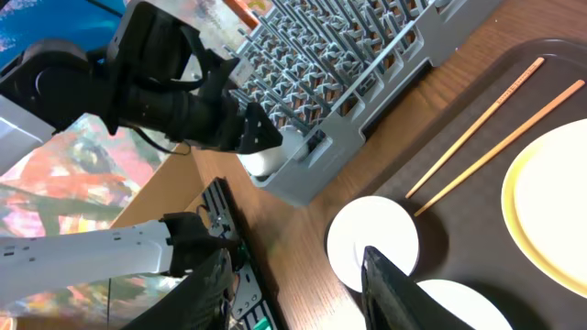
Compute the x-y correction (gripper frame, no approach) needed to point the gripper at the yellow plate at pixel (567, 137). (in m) 0.293 metres to the right, 0.033 metres down
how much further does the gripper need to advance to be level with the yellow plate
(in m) 0.229 metres
